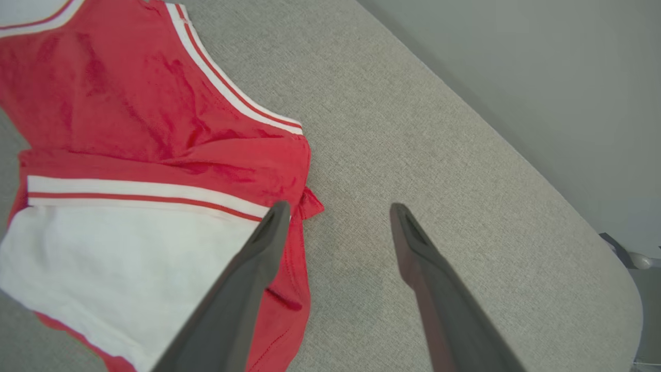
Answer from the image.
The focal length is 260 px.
Work out how far the surface at x=554, y=176 is from the surface at x=571, y=274.

Straight line: 10.8 in.

Camera distance of the surface at x=571, y=274?

10.4 in from the camera.

The surface at x=543, y=244 is it farther from camera than the surface at x=554, y=176? (yes/no)

No

How far into the scene is the surface at x=86, y=265, counting from the camera?

About 5.7 in.

Distance from the surface at x=360, y=220 to the surface at x=543, y=244?

About 8.1 in.

